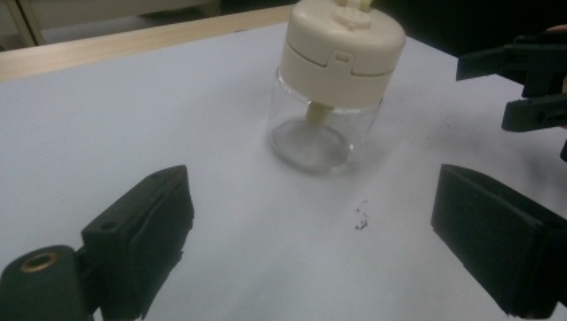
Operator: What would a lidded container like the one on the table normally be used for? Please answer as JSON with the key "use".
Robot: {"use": "holding liquid or other contents"}
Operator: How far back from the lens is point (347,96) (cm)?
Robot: The picture puts point (347,96) at a depth of 18.7 centimetres.
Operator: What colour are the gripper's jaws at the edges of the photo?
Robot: Black
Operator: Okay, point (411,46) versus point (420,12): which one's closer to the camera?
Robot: Of the two, point (411,46) and point (420,12), the one nearest the camera is point (411,46).
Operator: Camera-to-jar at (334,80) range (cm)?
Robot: The jar at (334,80) has a depth from the camera of 17.9 centimetres.
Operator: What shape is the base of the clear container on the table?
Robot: Round, like a short cylinder
